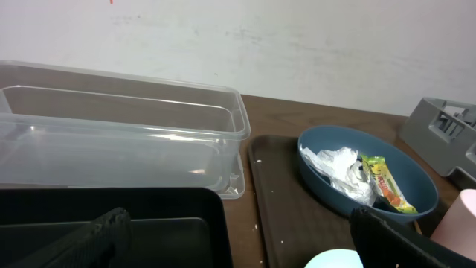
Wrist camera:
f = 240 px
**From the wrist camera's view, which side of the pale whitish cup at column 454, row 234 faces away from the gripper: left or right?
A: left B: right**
B

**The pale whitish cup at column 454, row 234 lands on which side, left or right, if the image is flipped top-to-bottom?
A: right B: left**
A

